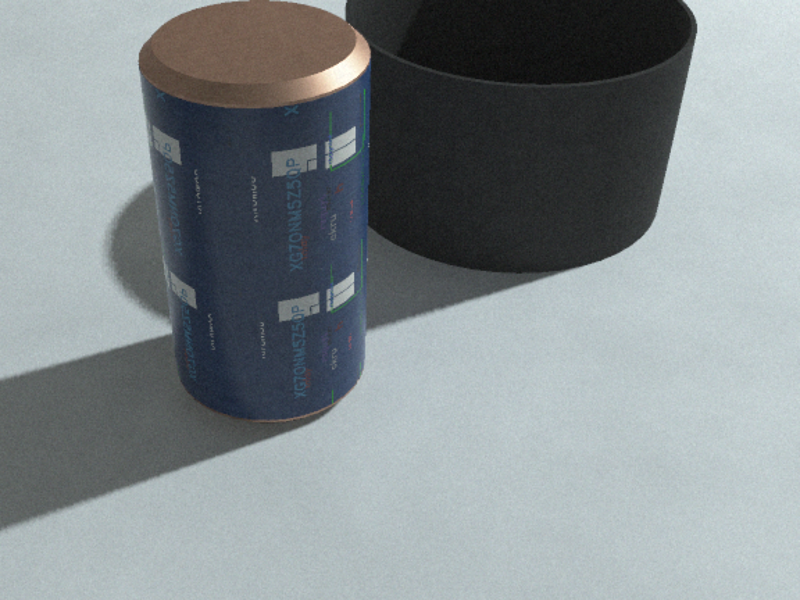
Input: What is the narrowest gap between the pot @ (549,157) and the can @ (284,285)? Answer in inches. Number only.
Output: 2.2
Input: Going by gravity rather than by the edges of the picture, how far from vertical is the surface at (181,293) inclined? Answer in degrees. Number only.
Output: 0
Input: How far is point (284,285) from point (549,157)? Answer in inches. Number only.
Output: 5.1
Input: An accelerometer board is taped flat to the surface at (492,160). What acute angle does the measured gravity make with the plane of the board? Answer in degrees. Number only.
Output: 0
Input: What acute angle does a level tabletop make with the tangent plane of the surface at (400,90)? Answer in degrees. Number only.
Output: 90
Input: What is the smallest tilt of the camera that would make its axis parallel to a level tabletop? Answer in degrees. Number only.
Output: 37
